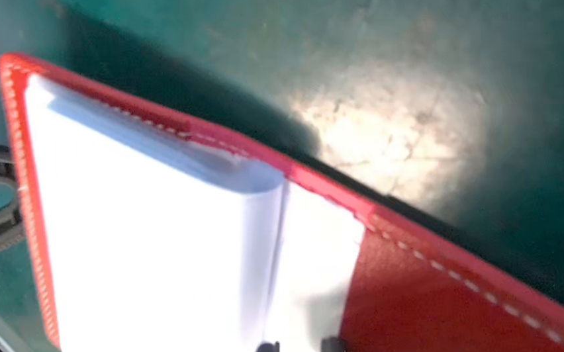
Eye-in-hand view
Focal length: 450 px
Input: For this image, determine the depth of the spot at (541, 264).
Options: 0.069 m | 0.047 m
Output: 0.069 m
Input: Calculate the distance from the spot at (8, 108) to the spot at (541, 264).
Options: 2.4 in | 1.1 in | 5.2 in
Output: 5.2 in
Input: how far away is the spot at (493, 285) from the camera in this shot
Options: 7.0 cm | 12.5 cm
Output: 7.0 cm
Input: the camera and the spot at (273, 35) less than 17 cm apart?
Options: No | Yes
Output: Yes
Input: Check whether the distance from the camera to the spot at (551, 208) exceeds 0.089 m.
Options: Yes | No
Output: No
